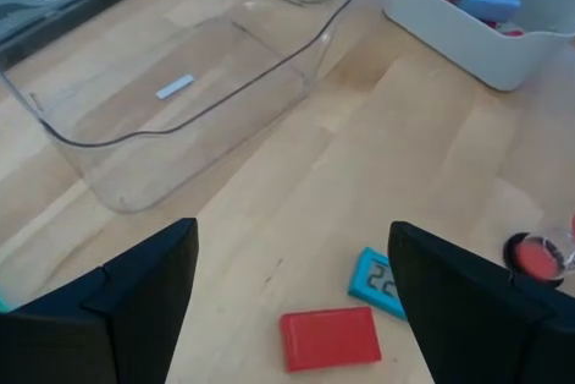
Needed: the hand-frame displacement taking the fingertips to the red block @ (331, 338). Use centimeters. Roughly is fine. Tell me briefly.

Looks like 4 cm right, 14 cm down and 11 cm forward.

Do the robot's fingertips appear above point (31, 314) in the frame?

Yes.

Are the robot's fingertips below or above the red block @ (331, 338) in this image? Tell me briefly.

In the image, the robot's fingertips are above the red block @ (331, 338).

